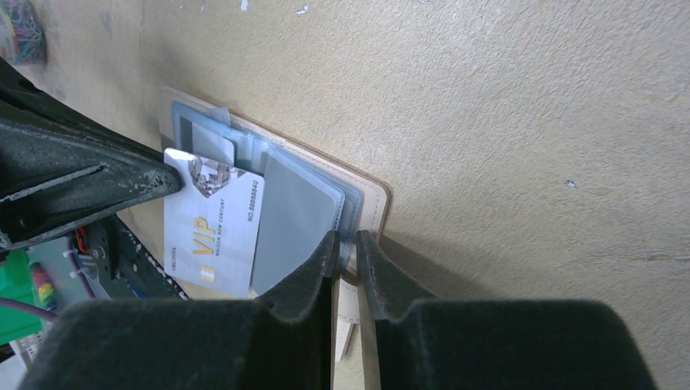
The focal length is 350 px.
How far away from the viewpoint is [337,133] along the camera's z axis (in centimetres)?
14.7

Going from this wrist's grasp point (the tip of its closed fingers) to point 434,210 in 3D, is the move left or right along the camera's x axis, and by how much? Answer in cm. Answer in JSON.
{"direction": "right", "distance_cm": 3.2}

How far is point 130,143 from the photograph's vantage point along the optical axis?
17.3 centimetres

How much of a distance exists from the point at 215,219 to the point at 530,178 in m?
0.153

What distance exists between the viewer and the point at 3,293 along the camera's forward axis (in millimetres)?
625

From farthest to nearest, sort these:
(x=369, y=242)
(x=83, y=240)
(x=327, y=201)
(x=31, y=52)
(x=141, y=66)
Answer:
(x=83, y=240) → (x=31, y=52) → (x=141, y=66) → (x=327, y=201) → (x=369, y=242)

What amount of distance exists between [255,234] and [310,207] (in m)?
0.046

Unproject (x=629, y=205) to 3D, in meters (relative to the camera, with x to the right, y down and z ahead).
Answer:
(0.075, 0.001, 0.094)

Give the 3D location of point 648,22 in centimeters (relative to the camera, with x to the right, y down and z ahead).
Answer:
(7.0, -4.2, 8.2)

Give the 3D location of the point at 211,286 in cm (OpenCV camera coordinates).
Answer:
(-8.4, 5.1, 21.2)

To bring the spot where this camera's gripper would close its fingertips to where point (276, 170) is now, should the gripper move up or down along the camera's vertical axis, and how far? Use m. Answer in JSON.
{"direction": "up", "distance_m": 0.030}

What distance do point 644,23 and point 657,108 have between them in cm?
2.0

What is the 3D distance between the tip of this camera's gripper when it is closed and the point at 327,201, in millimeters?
17

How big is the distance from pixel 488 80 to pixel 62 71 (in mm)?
382

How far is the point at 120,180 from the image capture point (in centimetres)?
17.1

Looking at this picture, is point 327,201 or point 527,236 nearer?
point 527,236

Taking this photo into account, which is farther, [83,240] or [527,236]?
[83,240]

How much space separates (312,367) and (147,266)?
1.023 feet

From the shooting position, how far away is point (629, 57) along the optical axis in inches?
3.37

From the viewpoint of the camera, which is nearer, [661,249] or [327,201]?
[661,249]

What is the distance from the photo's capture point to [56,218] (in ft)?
0.560

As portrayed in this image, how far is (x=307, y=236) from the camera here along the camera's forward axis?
16.1cm

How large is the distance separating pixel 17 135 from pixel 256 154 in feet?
0.330

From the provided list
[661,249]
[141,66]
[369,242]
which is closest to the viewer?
[661,249]

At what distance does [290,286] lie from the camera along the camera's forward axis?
86 mm

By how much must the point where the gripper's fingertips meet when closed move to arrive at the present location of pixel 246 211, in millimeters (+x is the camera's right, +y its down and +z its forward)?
(-52, -10, 32)

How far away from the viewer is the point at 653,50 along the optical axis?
0.083 metres
